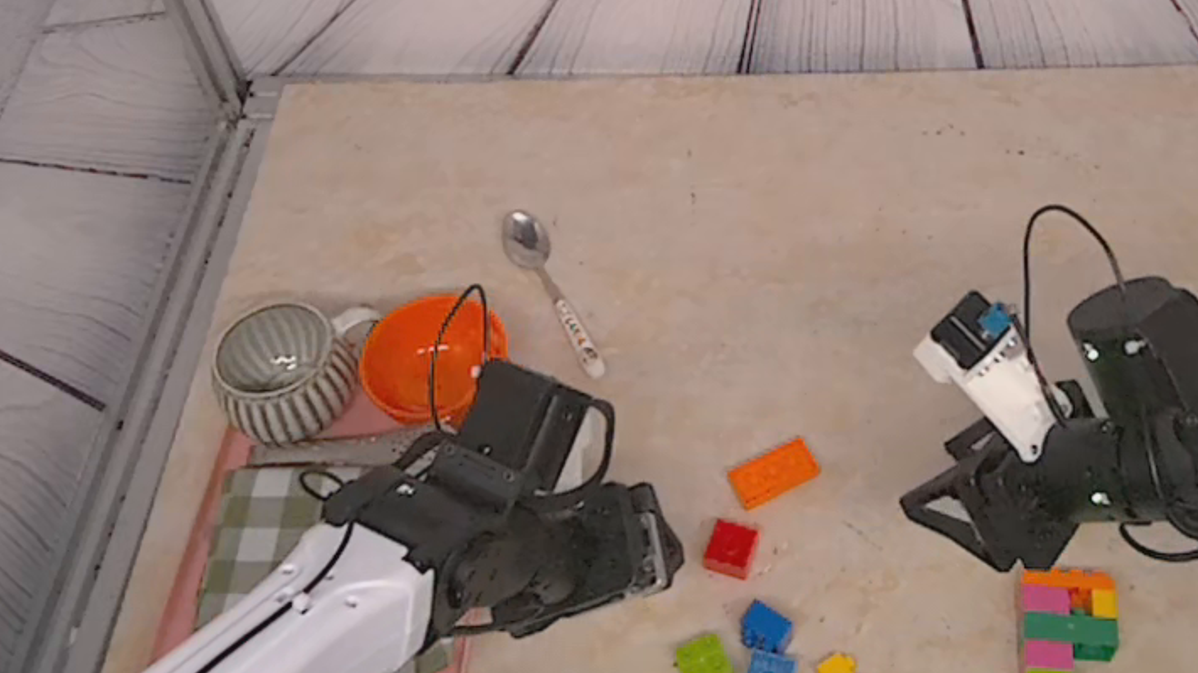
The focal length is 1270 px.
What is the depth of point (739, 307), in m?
1.078
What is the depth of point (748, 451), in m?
0.988
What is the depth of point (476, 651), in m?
0.876
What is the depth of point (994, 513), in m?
0.710
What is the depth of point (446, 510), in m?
0.621
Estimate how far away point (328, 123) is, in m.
1.225
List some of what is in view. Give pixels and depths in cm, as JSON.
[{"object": "orange long lego brick", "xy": [790, 466], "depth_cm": 96.8}, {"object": "metal spoon", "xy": [525, 233], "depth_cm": 109.5}, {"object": "red lego brick", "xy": [731, 547], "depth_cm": 91.3}, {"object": "lime lego brick", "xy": [706, 665], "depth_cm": 85.9}]
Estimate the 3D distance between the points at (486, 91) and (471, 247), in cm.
20.1
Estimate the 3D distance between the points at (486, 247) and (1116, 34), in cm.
63.1
